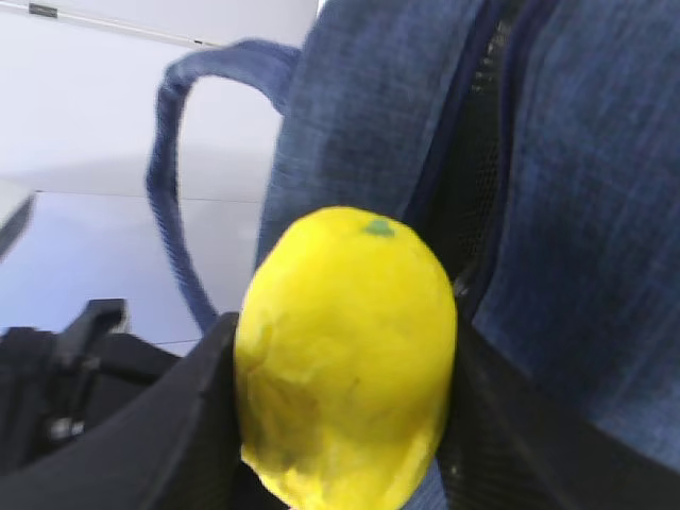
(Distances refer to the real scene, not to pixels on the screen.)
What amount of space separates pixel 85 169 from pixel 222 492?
1.08 metres

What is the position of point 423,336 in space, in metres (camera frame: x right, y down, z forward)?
(0.015, 0.018, 0.094)

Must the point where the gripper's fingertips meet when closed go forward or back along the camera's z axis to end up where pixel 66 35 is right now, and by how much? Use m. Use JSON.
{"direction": "forward", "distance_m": 0.816}

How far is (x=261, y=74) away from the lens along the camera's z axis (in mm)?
142

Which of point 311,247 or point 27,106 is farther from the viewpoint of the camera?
point 27,106

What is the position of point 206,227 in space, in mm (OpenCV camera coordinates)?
(-299, -17, 1151)

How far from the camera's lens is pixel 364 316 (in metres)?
0.09

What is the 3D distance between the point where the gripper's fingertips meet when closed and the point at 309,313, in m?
0.03

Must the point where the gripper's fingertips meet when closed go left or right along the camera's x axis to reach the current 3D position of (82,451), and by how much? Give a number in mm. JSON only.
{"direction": "left", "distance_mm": 32}

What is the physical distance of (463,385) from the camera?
0.293 feet

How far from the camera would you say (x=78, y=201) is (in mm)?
1062

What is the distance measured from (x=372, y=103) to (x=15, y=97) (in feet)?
3.38

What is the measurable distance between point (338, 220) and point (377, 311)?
0.02m

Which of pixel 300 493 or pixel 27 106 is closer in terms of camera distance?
pixel 300 493

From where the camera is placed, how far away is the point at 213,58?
14.7 centimetres

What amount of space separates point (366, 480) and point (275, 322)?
35 millimetres

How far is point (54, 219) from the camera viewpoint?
1064 millimetres

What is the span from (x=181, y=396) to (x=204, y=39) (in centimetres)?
106.5

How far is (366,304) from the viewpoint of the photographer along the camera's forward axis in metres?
0.09

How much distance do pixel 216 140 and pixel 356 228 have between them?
3.374ft

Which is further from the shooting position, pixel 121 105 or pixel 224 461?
pixel 121 105

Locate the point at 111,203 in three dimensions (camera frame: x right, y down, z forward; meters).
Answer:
(-0.479, -0.067, 1.086)

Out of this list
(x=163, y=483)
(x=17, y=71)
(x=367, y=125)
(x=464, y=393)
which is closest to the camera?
(x=163, y=483)

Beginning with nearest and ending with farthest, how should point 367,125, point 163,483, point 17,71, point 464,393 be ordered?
1. point 163,483
2. point 464,393
3. point 367,125
4. point 17,71

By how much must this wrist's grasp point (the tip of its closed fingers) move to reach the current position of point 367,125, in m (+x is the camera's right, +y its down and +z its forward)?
(0.007, -0.053, 0.011)

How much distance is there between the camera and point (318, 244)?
0.320ft

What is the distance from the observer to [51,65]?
946 mm
